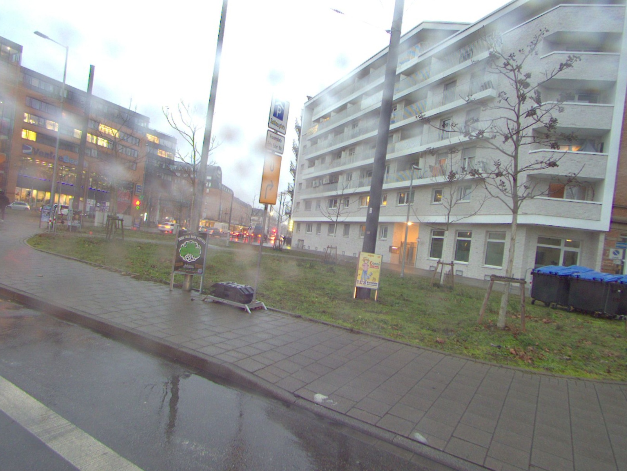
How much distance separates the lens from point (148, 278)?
29.5 feet

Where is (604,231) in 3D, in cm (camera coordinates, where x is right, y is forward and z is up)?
(1706, 2311, 19)

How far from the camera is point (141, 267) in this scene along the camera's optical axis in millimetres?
10733

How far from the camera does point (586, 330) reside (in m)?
9.76

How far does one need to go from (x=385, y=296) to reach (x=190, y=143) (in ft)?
25.4

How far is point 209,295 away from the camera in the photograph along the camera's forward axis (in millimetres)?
8072

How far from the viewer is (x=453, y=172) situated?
751 centimetres

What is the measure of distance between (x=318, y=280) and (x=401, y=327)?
614 centimetres

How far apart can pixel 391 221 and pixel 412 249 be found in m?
3.24

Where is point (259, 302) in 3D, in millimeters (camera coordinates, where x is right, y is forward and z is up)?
(-1045, 7417, -1239)

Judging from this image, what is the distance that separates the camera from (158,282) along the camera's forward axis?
8.74 meters

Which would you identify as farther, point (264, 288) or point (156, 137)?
point (156, 137)

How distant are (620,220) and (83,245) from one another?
2806 centimetres

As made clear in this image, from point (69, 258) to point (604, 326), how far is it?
1503 centimetres

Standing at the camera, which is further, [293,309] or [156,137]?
[156,137]

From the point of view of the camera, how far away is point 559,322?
10.6 meters

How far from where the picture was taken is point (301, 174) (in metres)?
58.2

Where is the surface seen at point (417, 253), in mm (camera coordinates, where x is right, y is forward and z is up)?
(8852, 33245, -1521)

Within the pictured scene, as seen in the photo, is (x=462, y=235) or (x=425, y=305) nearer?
(x=425, y=305)

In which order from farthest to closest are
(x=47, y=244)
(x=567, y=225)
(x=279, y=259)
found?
(x=567, y=225) > (x=279, y=259) > (x=47, y=244)

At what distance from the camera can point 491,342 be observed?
274 inches

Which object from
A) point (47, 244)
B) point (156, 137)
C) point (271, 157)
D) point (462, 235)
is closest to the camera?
point (271, 157)

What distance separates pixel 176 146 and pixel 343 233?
3463 centimetres
